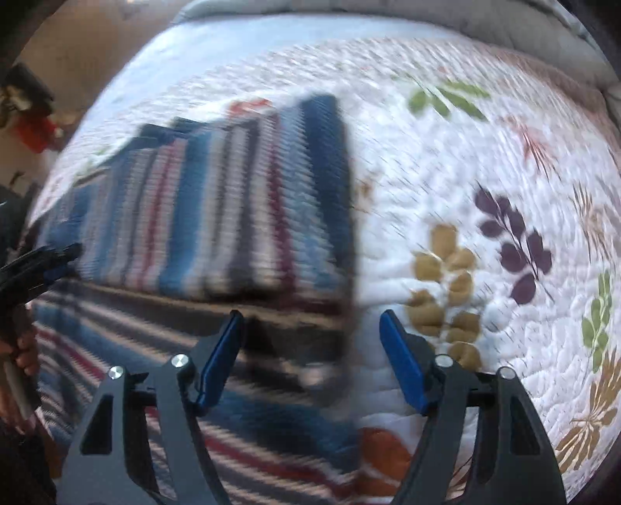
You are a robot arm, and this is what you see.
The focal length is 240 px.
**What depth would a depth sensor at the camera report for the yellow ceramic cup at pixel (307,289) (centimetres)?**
This image doesn't seem to have a yellow ceramic cup in it.

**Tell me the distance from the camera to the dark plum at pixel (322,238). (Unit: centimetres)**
I can't spot any dark plum.

